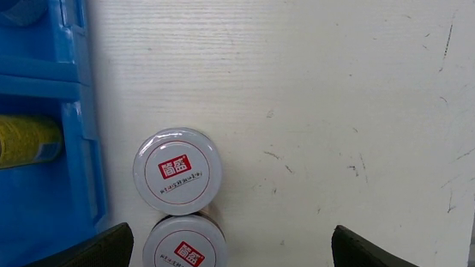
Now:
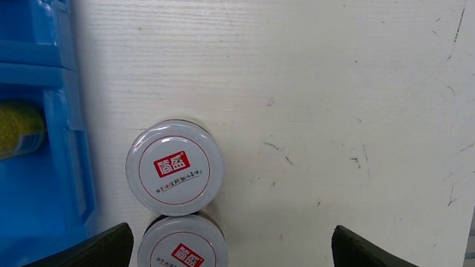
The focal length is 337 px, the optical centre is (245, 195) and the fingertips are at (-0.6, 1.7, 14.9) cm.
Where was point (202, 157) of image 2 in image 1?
[202, 160]
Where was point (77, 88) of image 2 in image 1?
[92, 102]
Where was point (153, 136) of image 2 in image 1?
[158, 141]
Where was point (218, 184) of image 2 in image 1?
[217, 185]
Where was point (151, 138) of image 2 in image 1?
[156, 143]
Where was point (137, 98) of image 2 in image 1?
[146, 111]
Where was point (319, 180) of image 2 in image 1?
[318, 188]
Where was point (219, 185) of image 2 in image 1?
[218, 187]
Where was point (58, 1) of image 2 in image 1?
[77, 26]
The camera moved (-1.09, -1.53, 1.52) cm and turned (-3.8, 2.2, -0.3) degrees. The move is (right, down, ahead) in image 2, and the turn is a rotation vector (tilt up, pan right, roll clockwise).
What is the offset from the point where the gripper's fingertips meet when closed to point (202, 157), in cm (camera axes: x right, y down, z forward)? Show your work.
In image 1: (202, 160)
Lens distortion: small
Corrected for the turn = (202, 160) rotated by (3.8, -2.2, 0.3) degrees = (189, 137)
Shift in y = 137 - 157 = -20 px
Pixels from centre = 137 - 195 = -58 px
Depth = (focal length * move down - pixels from centre * move ahead) / shift = (337 * (-1.53) - (-58) * 1.52) / (-20) = (-515.61 - (-88.16)) / (-20) = -427.45 / (-20) = 21.4 cm
Right of the camera = (x - centre x) * depth / focal length = (202 - 245) * 21.4 / 337 = -2.7 cm
Down from the camera = (y - centre y) * depth / focal length = (157 - 195) * 21.4 / 337 = -2.4 cm
Offset = (right, down, depth) - fingertips = (-2.7, -2.4, 21.4) - (-0.6, 1.7, 14.9) = (-2.1, -4.1, 6.5) cm
Is that point where the fingertips would close? no
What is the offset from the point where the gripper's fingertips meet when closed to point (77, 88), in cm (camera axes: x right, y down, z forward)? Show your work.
In image 1: (92, 102)
Lens distortion: small
Corrected for the turn = (92, 102) rotated by (3.8, -2.2, 0.3) degrees = (73, 75)
Shift in y = 75 - 88 = -13 px
Pixels from centre = 75 - 195 = -120 px
Depth = (focal length * move down - pixels from centre * move ahead) / shift = (337 * (-1.53) - (-120) * 1.52) / (-13) = (-515.61 - (-182.4)) / (-13) = -333.21 / (-13) = 25.6 cm
Right of the camera: about -12.9 cm
Down from the camera: about -8.2 cm
Offset = (right, down, depth) - fingertips = (-12.9, -8.2, 25.6) - (-0.6, 1.7, 14.9) = (-12.3, -9.9, 10.7) cm
Is that point where the fingertips would close? no
